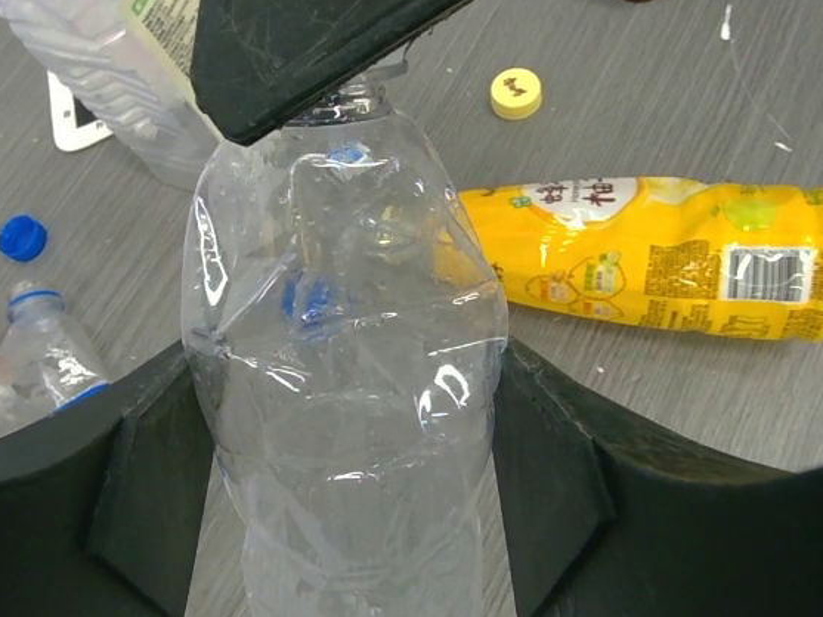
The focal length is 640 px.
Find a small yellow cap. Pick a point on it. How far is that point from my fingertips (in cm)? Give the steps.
Where the fingertips would meet: at (348, 347), depth ~ 14.9 cm
Small yellow cap: at (516, 83), depth ~ 38.2 cm
Forward = object depth - fingertip depth = 38.2 - 14.9 = 23.3 cm
Right of the fingertips ~ 9.6 cm
Down from the fingertips ~ -12.9 cm
Straight-line distance = sqrt(forward**2 + right**2 + down**2) = sqrt(23.3**2 + 9.6**2 + (-12.9)**2) = 28.3 cm
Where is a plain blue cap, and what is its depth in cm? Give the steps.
Location: (24, 236)
Opposite edges: (6, 255), (39, 221)
Size in pixels = sqrt((39 - 6)**2 + (255 - 221)**2) = 47 px
Real size ~ 3.2 cm
Depth = focal length * real size / size in pixels = 640 * 3.2 / 47 = 43.6 cm
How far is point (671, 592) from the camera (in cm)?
6.2
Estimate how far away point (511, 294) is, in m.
0.309
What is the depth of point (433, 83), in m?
0.410
